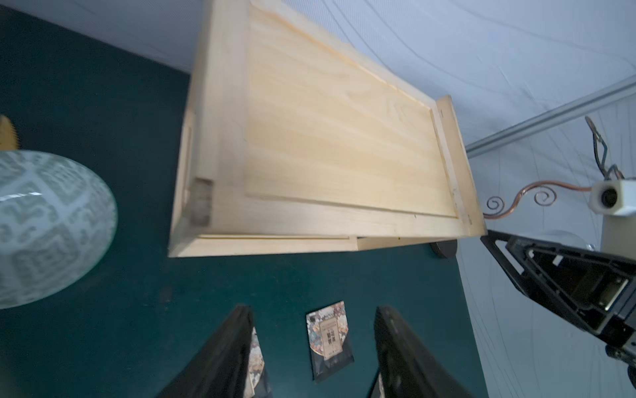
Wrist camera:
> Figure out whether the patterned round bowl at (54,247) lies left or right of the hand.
Left.
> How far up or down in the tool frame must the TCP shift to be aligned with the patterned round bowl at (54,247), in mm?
34 mm down.
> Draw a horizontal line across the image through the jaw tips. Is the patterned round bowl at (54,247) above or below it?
Above.
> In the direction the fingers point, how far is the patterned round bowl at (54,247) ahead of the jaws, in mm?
82 mm.
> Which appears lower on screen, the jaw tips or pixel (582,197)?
The jaw tips.
